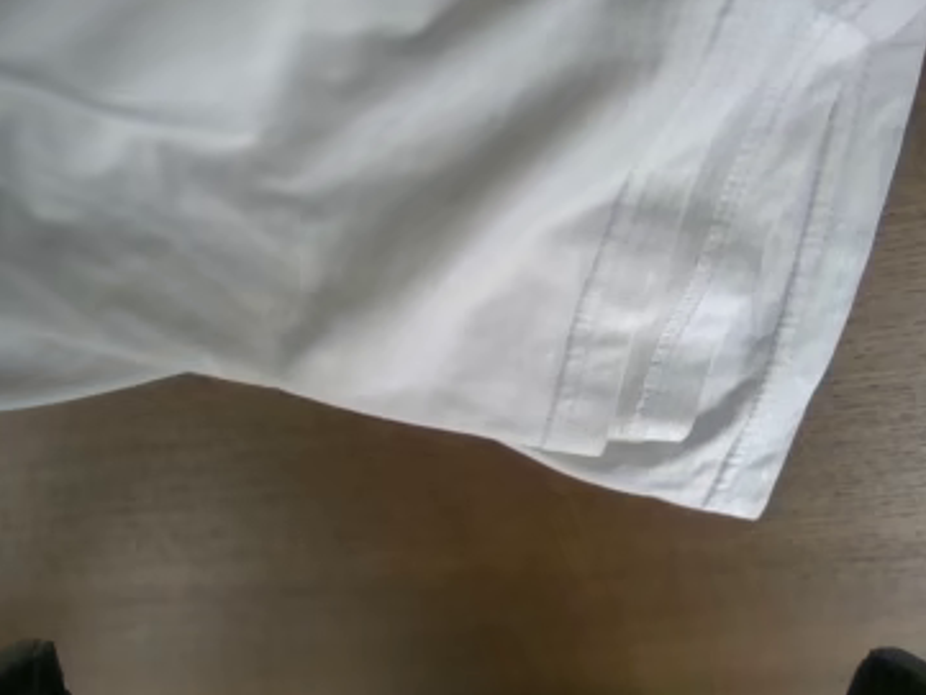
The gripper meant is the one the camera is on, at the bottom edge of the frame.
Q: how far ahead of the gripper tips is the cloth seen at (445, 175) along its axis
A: The fingertips would draw even with the cloth seen at (445, 175) after a forward move of 186 mm.
